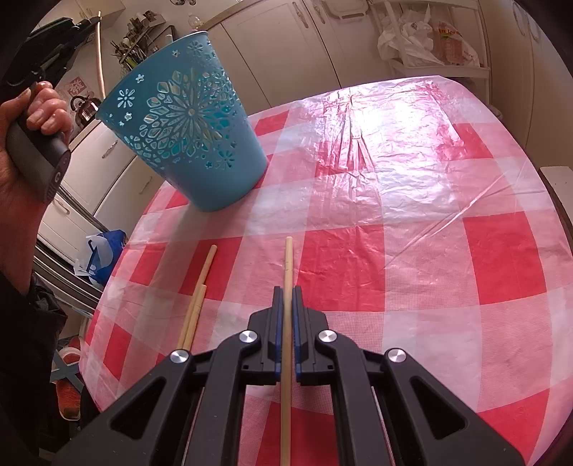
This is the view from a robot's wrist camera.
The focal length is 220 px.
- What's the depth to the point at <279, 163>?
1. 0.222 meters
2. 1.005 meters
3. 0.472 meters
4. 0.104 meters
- 1
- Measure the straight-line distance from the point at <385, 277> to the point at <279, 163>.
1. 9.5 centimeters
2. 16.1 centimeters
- 2
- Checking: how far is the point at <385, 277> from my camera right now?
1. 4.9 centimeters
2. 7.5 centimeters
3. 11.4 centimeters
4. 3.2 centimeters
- 3
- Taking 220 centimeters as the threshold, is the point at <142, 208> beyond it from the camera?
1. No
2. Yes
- 1
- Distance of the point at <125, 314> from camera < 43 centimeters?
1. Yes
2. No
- 1
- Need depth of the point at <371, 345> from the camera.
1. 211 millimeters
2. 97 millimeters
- 2
